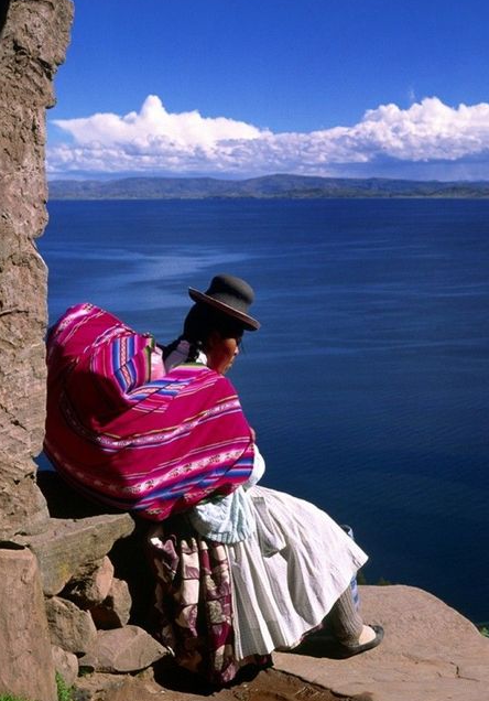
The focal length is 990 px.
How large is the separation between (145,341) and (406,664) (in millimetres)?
1835

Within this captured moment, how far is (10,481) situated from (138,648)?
35.7 inches

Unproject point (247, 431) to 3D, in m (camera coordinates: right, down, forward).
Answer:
(0.01, 0.32, 3.87)

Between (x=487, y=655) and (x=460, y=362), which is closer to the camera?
(x=487, y=655)

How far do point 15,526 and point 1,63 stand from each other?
1.52 meters

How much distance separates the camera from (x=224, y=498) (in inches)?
151

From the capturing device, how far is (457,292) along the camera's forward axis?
143 ft

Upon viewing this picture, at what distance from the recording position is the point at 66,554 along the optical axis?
11.2 ft

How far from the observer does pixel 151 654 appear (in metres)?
3.76

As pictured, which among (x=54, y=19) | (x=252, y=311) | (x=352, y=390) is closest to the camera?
(x=54, y=19)

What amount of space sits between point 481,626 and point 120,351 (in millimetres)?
6316

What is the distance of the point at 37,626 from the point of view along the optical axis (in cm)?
318

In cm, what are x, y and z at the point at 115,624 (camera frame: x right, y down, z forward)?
(-50, 105, 380)

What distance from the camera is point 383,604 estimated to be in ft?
16.5

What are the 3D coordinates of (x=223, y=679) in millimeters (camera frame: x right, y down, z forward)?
(-83, 1269, 3826)

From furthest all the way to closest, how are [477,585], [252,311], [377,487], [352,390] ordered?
[252,311] → [352,390] → [377,487] → [477,585]

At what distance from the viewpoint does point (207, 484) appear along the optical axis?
376 cm

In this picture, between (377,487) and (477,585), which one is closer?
(477,585)

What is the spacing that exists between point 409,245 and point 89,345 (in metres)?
67.9

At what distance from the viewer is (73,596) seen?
363cm

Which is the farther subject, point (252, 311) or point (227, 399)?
point (252, 311)

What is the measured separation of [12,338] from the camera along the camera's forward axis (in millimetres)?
3257

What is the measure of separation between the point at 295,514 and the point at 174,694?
836mm
